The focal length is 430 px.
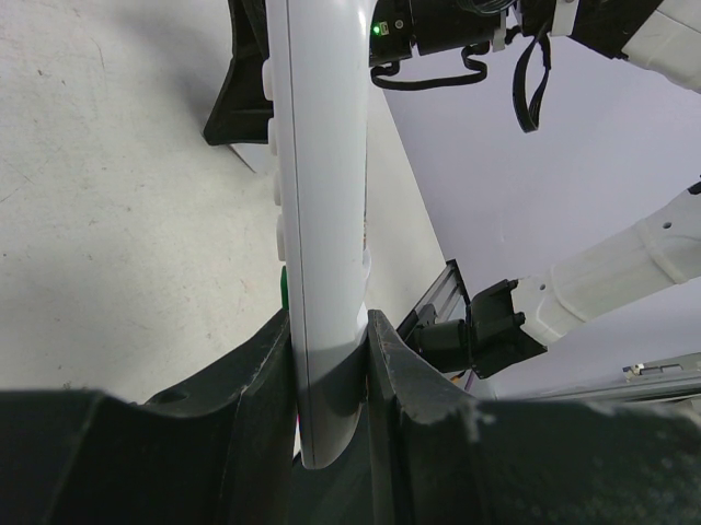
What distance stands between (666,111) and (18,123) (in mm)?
756

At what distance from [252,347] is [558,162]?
713mm

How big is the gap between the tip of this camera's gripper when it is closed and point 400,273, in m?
0.43

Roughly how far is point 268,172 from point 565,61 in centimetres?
53.5

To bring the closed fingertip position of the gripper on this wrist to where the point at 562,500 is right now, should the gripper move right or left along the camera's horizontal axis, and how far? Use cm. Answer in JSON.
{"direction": "right", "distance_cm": 2.0}

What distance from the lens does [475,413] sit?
0.03 meters

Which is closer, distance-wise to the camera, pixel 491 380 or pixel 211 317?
pixel 211 317

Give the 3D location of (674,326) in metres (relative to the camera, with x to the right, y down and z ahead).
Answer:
(0.530, 0.096, 0.692)

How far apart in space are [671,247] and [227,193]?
366 millimetres

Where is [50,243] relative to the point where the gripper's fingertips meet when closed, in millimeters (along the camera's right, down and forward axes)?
(-137, -29, 53)

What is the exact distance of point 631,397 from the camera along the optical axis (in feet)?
2.30

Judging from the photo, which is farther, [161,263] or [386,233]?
[386,233]

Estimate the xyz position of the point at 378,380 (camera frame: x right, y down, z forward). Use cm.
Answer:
(0.6, 2.3, 8.9)

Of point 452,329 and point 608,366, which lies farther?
point 608,366

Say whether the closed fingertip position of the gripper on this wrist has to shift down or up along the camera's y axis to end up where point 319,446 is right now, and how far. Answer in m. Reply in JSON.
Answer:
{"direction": "down", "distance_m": 0.032}

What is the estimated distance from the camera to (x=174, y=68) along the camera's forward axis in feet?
1.01

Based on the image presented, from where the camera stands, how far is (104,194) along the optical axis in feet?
0.77

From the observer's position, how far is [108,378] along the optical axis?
209 mm

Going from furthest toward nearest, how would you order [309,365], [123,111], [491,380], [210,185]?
[491,380] > [210,185] > [123,111] > [309,365]

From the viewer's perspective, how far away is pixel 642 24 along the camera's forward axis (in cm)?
22.6

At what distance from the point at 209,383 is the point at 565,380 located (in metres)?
0.84

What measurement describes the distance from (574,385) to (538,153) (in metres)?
0.42

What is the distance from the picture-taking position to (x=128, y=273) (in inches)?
9.20

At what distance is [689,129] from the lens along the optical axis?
60.8cm

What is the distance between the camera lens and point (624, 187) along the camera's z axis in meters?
0.66

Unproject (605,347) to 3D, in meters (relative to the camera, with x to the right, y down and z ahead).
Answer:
(0.448, 0.139, 0.744)

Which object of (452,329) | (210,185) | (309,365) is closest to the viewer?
(309,365)
